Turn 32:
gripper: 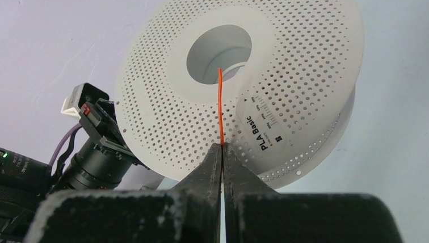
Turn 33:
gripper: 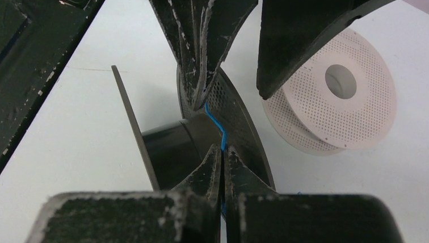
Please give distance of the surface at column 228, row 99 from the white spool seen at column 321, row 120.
About 20.8 cm.

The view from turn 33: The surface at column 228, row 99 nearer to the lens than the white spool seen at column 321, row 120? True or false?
True.

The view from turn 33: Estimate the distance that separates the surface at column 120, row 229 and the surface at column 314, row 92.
About 33.5 cm.

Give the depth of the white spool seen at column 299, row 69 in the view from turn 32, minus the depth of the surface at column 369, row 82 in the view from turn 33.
-20.9 cm.

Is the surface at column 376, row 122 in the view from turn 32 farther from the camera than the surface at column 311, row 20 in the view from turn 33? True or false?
True.

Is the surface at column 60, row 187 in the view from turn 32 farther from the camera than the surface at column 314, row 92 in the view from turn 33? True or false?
False.

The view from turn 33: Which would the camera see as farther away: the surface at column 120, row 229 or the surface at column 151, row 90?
The surface at column 151, row 90.

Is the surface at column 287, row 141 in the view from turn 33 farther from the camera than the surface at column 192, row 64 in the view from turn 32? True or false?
True.

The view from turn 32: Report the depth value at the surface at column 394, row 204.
About 30.9 cm.

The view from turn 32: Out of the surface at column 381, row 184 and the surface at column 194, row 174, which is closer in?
The surface at column 194, row 174.

